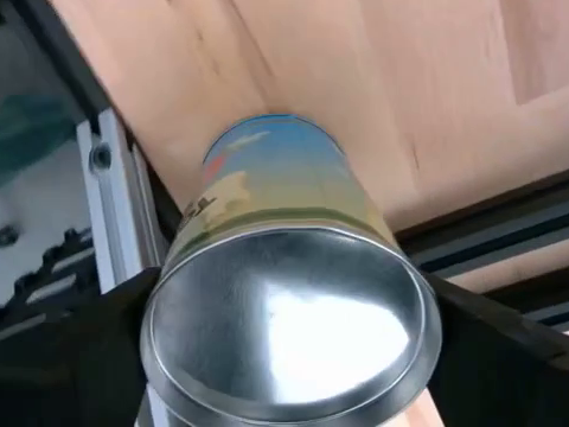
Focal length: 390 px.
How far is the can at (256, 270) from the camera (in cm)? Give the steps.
Real size ~ 5.1 cm
Opposite edges: (162, 271), (414, 269)
Size in the image = sqrt((414 - 162)**2 + (271 - 269)**2) = 252 px
Distance from the camera = focal length * real size / size in the image = 390 * 5.1 / 252 = 7.9 cm
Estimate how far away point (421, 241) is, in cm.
16.8
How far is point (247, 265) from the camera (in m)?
0.077
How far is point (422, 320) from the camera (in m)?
0.081
